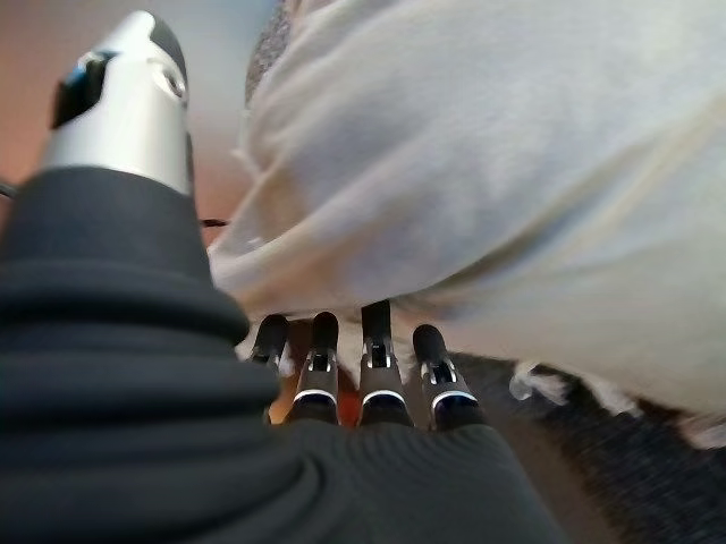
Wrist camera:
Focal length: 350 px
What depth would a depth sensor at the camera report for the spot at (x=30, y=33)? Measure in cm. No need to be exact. 65
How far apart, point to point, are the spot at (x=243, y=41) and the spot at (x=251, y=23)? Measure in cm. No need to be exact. 3
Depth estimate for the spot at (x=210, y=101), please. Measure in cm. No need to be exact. 72
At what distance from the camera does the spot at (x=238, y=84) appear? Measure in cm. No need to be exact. 71
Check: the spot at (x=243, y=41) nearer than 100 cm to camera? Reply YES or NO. YES
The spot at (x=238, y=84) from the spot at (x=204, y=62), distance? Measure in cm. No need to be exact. 7
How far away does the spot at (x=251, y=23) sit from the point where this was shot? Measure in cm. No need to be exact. 66
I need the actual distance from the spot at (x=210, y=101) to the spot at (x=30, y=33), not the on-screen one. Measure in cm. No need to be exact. 32
